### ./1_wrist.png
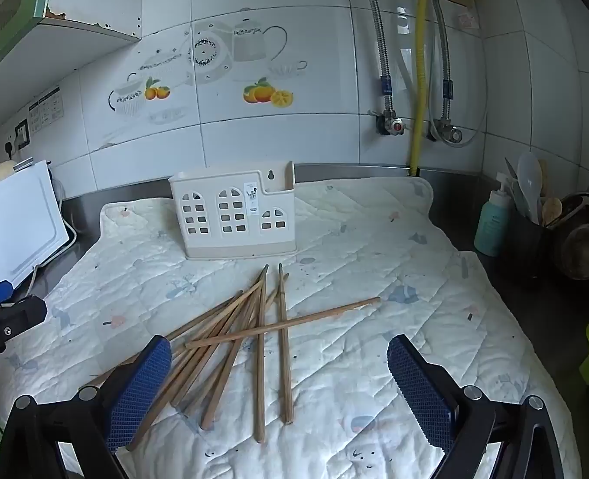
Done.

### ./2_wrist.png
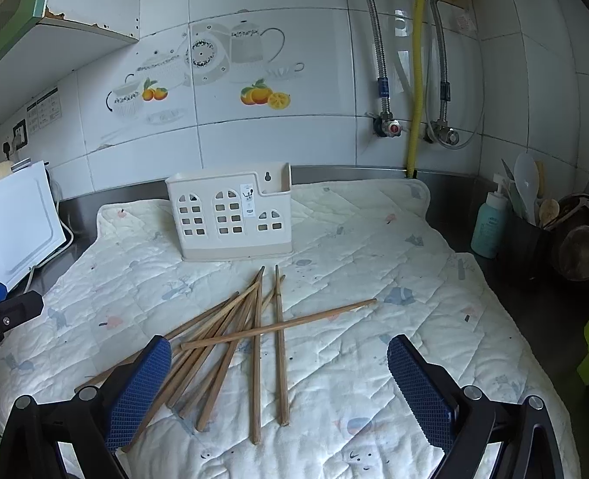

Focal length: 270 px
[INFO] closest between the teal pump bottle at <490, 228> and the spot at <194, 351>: The spot at <194, 351>
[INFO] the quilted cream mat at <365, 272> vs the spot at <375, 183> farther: The spot at <375, 183>
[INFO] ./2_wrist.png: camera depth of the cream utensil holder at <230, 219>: 40 cm
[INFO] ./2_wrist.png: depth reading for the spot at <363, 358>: 24 cm
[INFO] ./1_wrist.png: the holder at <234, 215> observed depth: 40 cm
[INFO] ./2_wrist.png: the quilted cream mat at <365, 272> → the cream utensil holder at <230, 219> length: 22 cm
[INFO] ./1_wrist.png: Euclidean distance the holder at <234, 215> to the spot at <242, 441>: 31 cm
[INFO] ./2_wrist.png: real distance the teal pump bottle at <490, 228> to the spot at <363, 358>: 37 cm
